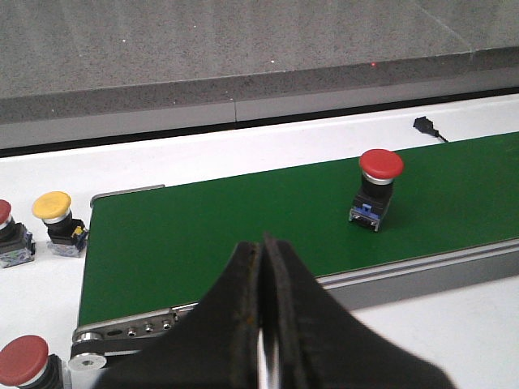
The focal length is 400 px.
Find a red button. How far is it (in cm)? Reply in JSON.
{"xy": [383, 164], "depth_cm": 34.7}
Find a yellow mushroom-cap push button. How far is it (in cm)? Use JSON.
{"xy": [67, 232], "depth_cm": 43.7}
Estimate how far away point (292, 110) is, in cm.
64.0
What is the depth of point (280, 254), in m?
0.107
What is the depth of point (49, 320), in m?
0.402
